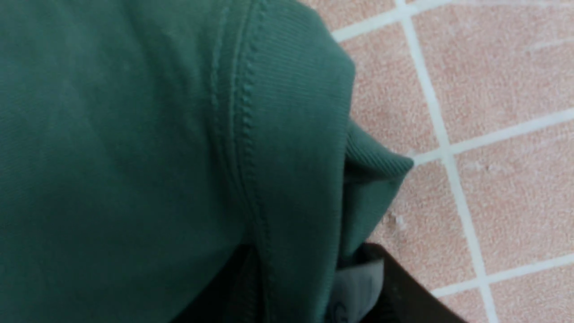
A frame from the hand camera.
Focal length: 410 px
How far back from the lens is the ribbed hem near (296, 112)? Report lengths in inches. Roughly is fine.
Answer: It's about 4 inches away.
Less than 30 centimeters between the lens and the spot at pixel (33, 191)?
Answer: yes
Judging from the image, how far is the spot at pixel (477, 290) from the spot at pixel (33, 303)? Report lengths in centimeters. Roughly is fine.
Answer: ~16 centimeters
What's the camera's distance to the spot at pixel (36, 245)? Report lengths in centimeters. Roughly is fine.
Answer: I'd estimate 13 centimeters.
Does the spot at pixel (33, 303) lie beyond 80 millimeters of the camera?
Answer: yes
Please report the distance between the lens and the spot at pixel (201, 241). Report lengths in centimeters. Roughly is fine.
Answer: Somewhere near 13 centimeters.
